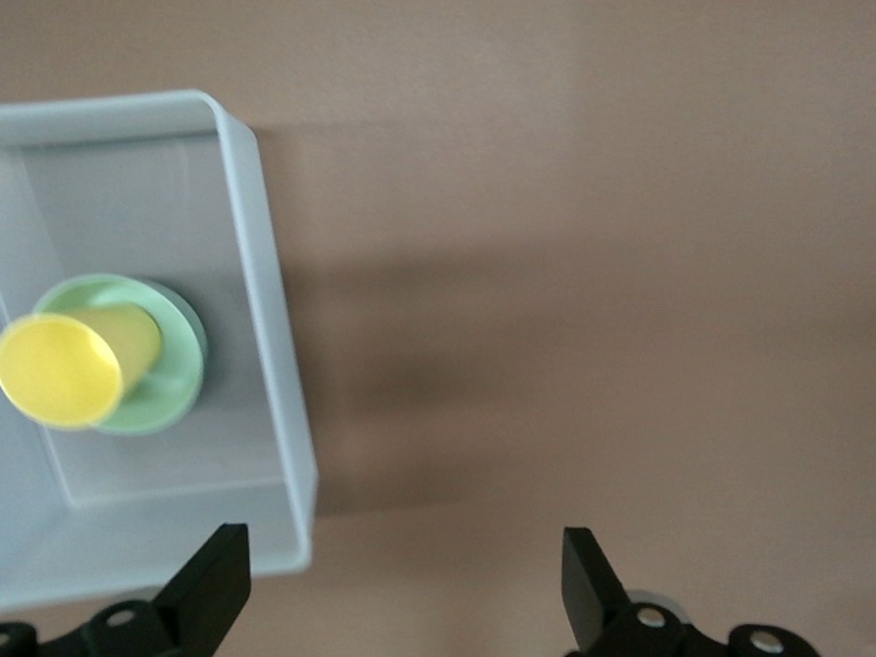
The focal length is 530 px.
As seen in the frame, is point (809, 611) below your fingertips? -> Yes.
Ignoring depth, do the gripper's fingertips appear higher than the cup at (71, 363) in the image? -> No.
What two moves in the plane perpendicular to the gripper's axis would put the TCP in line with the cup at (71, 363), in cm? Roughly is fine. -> Left: 21 centimeters / up: 3 centimeters.
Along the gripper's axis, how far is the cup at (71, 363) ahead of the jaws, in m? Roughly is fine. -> 0.15 meters.
